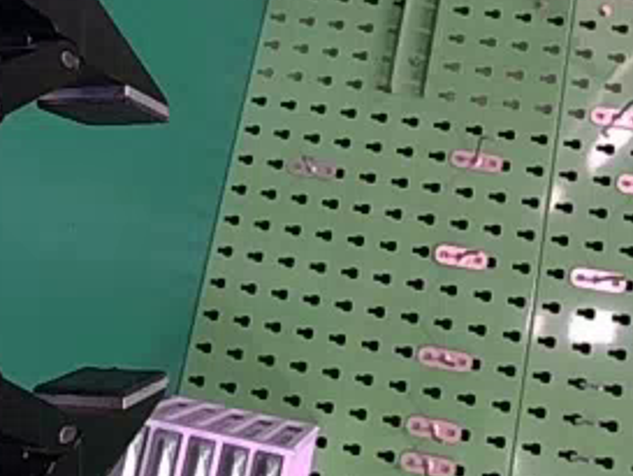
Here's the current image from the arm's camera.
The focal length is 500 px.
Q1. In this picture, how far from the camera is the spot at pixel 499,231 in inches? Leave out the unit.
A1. 28.9

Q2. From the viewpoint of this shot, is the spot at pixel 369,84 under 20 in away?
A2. no

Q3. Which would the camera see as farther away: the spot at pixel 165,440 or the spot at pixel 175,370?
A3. spot at pixel 175,370

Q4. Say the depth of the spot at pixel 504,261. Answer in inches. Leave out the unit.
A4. 27.9

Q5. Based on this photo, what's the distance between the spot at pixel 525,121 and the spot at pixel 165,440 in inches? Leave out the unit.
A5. 26.0

